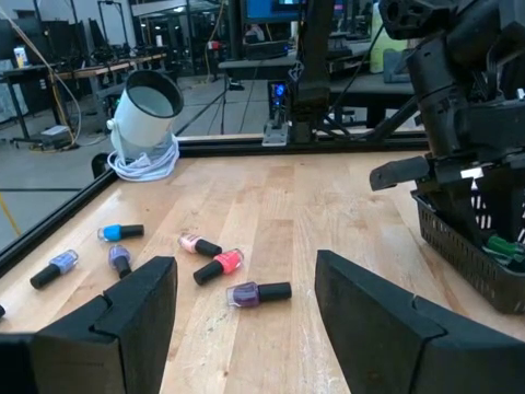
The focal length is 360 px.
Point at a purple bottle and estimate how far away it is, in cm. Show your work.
Location: (246, 294)
Edge pixels: (226, 294), (291, 294)
Size in the image = 291 - 226 = 65 px
Physical size ≈ 6.3 cm
Depth = focal length × physical size / size in the image = 360 × 6.3 / 65 = 34.9 cm
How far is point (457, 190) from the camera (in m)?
0.325
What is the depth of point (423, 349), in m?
0.059
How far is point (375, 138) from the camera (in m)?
0.701
